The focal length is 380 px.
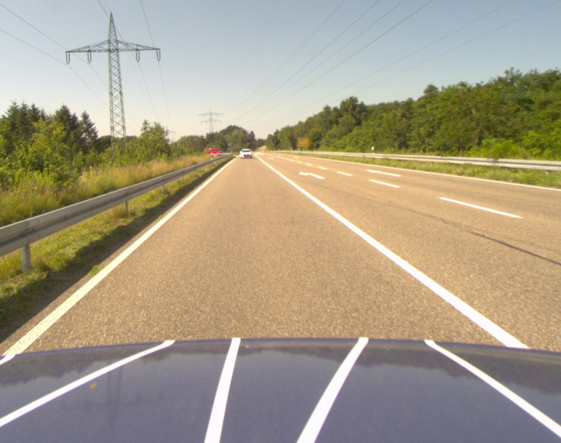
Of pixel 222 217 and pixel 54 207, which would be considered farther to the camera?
pixel 54 207

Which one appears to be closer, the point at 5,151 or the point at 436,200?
the point at 436,200

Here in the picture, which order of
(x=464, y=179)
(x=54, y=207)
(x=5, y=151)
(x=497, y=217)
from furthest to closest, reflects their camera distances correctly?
(x=5, y=151), (x=464, y=179), (x=54, y=207), (x=497, y=217)

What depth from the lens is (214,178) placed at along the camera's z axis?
20.6 metres

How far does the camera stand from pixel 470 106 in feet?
103

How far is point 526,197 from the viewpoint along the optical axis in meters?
11.5

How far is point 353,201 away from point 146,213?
19.4ft

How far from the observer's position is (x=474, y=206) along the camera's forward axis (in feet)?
33.5

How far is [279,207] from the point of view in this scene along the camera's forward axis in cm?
1053

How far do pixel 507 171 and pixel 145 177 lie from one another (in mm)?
17964

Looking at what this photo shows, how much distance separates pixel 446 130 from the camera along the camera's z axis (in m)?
32.8

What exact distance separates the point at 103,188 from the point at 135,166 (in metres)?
7.39

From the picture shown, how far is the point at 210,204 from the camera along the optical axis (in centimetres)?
1137

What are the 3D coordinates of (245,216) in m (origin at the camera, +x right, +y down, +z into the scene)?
(-0.90, -0.14, 9.26)

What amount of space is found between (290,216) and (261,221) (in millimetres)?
862

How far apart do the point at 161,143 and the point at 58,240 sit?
3827 cm

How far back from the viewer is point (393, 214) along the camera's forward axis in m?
9.34

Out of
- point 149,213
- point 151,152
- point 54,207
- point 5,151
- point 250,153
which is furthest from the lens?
point 250,153

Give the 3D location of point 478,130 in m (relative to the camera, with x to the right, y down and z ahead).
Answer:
(13.77, -6.55, 27.71)

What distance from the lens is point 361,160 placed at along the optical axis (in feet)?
105

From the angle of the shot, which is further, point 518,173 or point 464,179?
point 464,179

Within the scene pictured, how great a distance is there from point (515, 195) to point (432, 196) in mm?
2212

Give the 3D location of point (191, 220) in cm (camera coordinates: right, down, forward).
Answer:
(-216, -2, 885)
